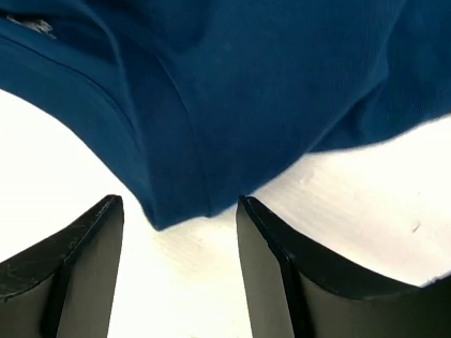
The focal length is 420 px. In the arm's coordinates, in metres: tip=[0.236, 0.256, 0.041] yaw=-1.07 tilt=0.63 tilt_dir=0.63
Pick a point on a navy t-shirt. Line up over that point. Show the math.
Navy t-shirt: at (216, 35)
Going straight down, the gripper lands at: (183, 188)
Error right in the picture: about 0.012 m
Error up in the picture: about 0.058 m
Picture right, in the arm's axes = (cos(yaw), sin(yaw)) = (cos(-1.07), sin(-1.07)) = (0.480, -0.877)
Picture up, in the arm's axes = (-sin(yaw), cos(yaw)) = (0.877, 0.480)
Move = error right * picture right + error up * picture up = 0.012 * (0.480, -0.877) + 0.058 * (0.877, 0.480) = (0.057, 0.017) m
New position = tip + move = (0.236, 0.256) + (0.057, 0.017) = (0.293, 0.273) m
Length of the move = sqrt(0.057^2 + 0.017^2) = 0.059 m
Already lined up (within 0.02 m)? 0.059 >= 0.02, so no
